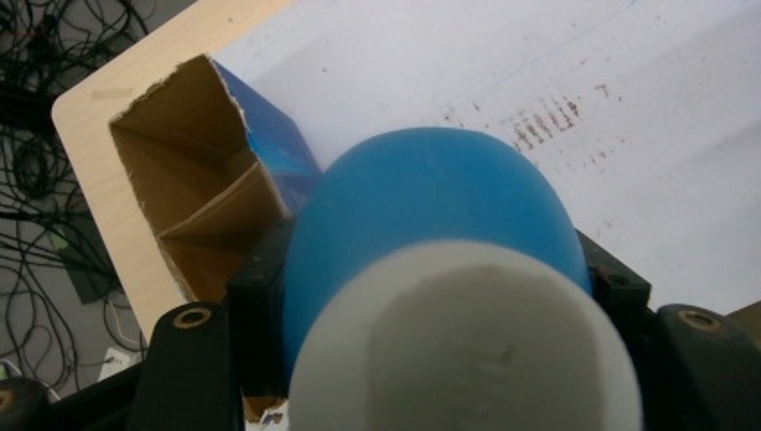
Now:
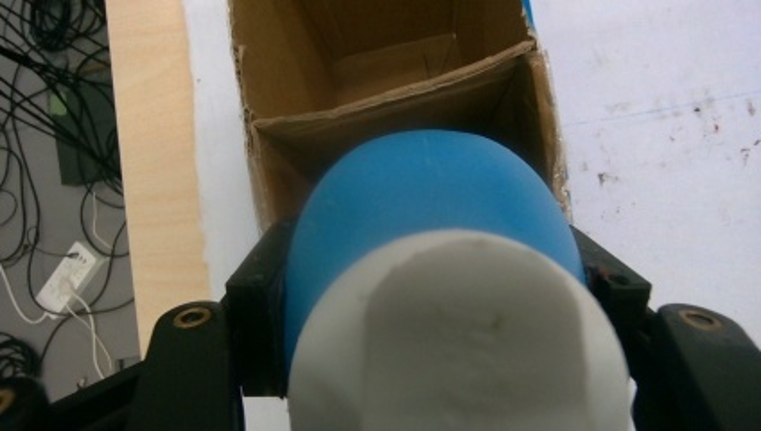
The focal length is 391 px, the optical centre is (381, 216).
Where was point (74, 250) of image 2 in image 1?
[109, 355]
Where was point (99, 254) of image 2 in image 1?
[131, 351]
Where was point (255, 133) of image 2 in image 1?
[160, 239]
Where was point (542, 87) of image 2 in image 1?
[268, 179]
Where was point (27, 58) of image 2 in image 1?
[23, 213]
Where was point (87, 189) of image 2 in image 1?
[103, 301]
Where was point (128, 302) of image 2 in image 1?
hidden
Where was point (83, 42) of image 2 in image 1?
[62, 185]
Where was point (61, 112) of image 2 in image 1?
[63, 245]
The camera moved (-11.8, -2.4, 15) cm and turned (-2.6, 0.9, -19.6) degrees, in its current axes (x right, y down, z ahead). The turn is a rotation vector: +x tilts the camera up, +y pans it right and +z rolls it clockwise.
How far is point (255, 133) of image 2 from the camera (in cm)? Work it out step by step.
In image 1: (160, 239)
Lens distortion: small
Without the rotation = (160, 239) rotated by (2.6, -0.9, 19.6) degrees = (159, 144)
Shift in x = 159 - 255 = -96 px
Pixels from centre = 159 - 381 = -222 px
Depth = (focal length * move right - pixels from centre * move ahead) / shift = (391 * (-11.8) - (-222) * 15) / (-96) = (-4613.8 - (-3330)) / (-96) = -1283.8 / (-96) = 13.4 cm
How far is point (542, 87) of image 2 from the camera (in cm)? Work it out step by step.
In image 1: (268, 179)
Lens distortion: small
Without the rotation = (268, 179) rotated by (2.6, -0.9, 19.6) degrees = (283, 124)
Shift in x = 283 - 542 = -259 px
Pixels from centre = 283 - 381 = -98 px
Depth = (focal length * move right - pixels from centre * move ahead) / shift = (391 * (-11.8) - (-98) * 15) / (-259) = (-4613.8 - (-1470)) / (-259) = -3143.8 / (-259) = 12.1 cm
